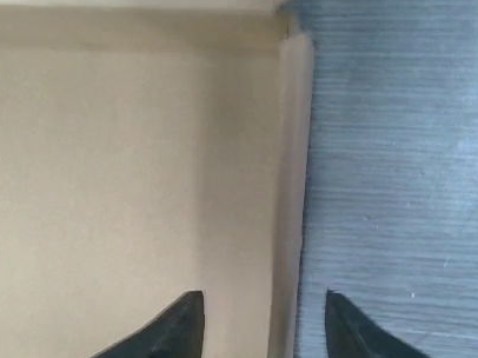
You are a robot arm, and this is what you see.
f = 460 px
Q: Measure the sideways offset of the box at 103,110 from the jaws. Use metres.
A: left by 0.064m
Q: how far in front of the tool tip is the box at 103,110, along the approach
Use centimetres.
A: ~7.8cm
